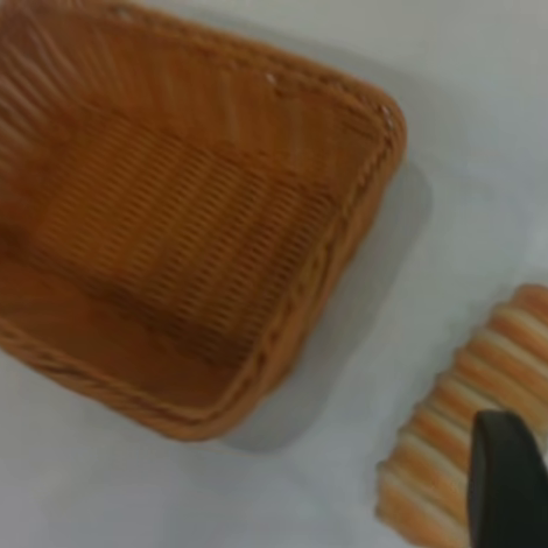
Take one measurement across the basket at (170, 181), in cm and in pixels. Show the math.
Actual size ≈ 21.5 cm
Edges: (57, 380), (214, 31)
Apparent size = √((214 − 57)² + (380 − 31)²) = 383 px
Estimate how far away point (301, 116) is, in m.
0.414
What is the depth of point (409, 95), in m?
0.472
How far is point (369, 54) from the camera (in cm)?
49.2
